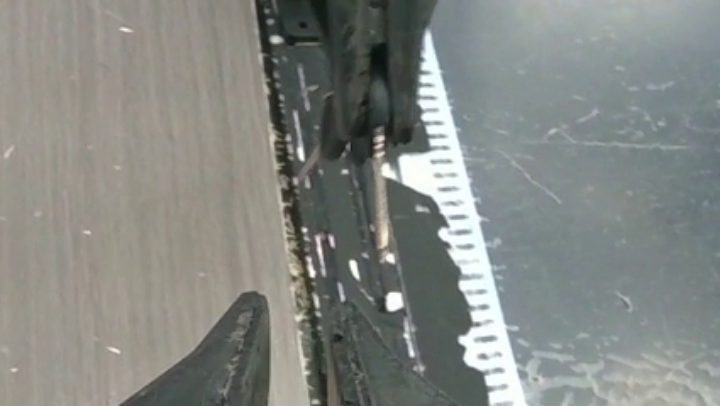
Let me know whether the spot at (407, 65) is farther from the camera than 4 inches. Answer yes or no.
Yes.
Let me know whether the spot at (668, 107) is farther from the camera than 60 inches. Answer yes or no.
No.
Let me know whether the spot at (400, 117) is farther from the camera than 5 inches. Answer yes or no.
Yes.
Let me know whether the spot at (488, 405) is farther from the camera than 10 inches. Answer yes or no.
Yes.
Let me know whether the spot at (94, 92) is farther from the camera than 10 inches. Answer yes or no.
Yes.
